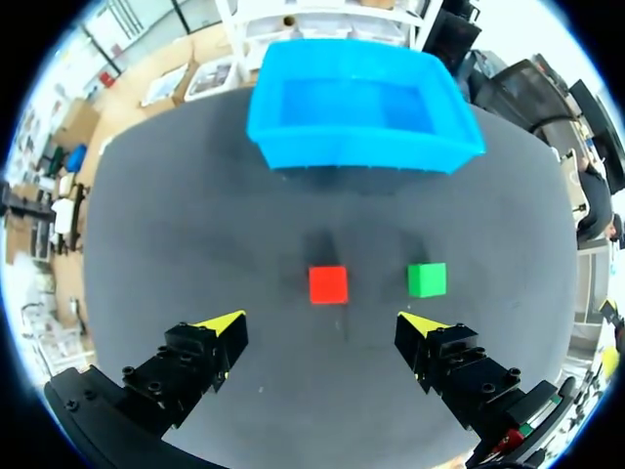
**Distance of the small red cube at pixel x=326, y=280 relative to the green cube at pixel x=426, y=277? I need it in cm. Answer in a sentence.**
They're about 9.3 cm apart.

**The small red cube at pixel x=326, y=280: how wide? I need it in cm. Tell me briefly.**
Close to 3.1 cm.

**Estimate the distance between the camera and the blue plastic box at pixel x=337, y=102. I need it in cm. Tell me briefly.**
22.4 cm from the camera.

